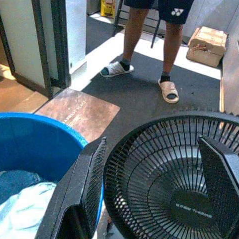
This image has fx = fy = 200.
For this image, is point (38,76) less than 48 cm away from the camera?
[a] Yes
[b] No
b

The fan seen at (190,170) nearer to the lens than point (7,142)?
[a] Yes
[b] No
a

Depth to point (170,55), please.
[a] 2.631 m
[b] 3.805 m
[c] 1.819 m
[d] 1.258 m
d

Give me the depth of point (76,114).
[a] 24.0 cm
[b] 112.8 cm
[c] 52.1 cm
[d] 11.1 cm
b

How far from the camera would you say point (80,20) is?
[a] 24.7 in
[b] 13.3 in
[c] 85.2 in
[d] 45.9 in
d

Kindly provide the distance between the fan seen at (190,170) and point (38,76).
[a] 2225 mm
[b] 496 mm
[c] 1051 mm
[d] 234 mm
c

